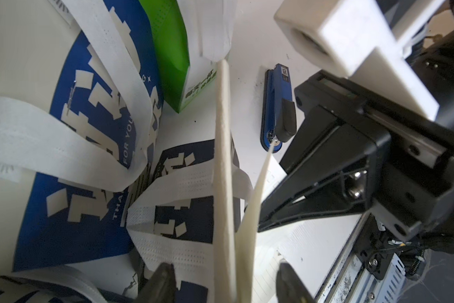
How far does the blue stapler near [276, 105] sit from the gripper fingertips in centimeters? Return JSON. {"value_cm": 33.7}
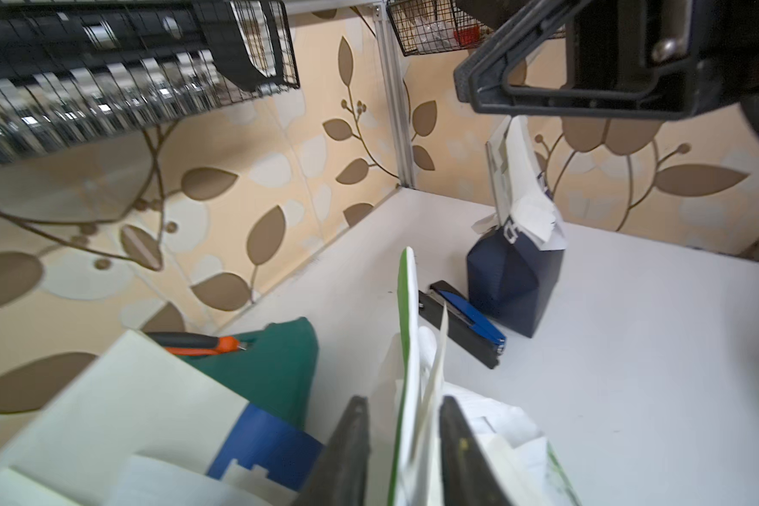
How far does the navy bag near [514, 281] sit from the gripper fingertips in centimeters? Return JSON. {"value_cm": 28.4}
